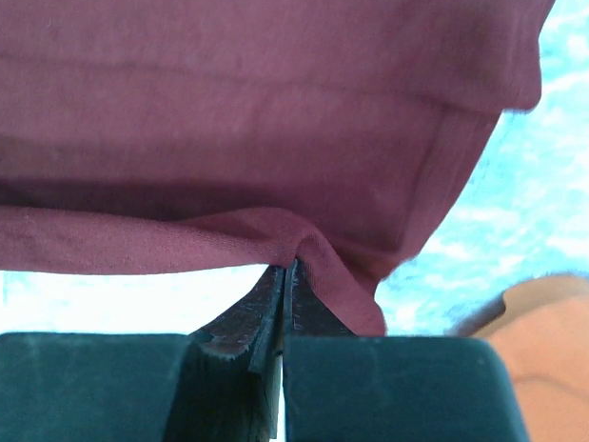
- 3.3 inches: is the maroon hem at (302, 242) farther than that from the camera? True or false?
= True
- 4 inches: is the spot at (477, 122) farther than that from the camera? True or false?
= True
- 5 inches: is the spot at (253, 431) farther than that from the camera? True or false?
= False
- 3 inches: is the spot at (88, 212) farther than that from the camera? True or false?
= True
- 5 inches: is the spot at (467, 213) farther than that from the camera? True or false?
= True
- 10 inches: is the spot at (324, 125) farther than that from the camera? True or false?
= False
